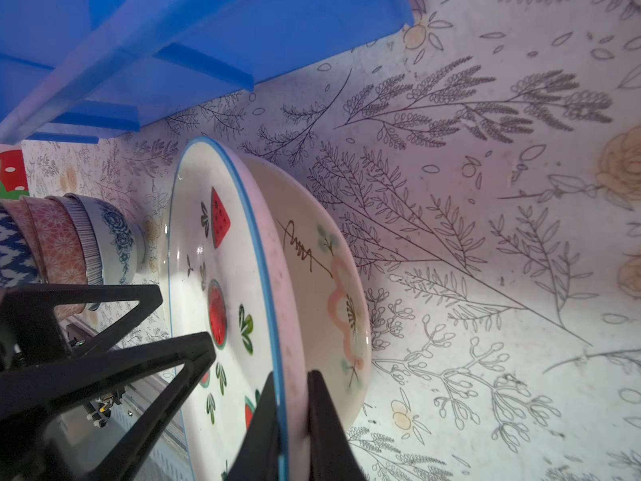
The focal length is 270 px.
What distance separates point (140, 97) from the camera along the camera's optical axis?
0.572 ft

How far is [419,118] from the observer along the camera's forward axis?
143mm

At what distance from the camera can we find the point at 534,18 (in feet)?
0.384

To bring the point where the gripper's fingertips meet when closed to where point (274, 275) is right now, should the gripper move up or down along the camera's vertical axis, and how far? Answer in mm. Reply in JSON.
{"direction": "up", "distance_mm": 39}

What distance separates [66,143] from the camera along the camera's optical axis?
36.8cm

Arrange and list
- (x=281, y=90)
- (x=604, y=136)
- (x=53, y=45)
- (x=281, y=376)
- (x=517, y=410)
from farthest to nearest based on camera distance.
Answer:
1. (x=53, y=45)
2. (x=281, y=90)
3. (x=517, y=410)
4. (x=604, y=136)
5. (x=281, y=376)

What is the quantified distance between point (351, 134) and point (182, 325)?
189mm

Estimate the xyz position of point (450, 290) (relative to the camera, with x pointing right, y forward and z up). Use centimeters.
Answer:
(6.7, 14.9, -2.4)

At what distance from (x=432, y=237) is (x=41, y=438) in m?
0.172

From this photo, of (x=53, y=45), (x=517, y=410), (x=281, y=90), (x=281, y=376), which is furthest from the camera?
(x=53, y=45)

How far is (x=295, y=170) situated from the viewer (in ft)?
0.602

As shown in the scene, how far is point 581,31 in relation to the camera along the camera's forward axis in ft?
0.368

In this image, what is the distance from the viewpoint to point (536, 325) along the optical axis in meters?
0.135

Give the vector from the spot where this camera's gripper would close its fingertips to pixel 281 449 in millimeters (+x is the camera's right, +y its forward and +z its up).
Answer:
(0, -26, -1)

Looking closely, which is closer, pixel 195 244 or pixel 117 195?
pixel 195 244

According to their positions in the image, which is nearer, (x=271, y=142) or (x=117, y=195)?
(x=271, y=142)

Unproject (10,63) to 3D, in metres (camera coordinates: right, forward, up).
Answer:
(-0.289, 0.221, 0.154)

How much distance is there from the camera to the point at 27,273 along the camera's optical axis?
0.191 metres

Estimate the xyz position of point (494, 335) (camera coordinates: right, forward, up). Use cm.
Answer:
(8.5, 14.4, -4.4)

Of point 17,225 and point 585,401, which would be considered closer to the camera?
point 585,401

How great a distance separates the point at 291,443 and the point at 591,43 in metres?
0.167

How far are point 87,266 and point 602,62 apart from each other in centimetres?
34.5

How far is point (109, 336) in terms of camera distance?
17.6 cm

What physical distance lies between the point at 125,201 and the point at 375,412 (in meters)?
0.335

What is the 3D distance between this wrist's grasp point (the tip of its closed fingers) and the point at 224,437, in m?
0.112

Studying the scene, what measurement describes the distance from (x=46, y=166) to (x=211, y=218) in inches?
19.49

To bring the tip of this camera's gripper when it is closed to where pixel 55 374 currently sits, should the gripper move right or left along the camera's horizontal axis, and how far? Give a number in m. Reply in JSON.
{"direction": "left", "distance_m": 0.078}
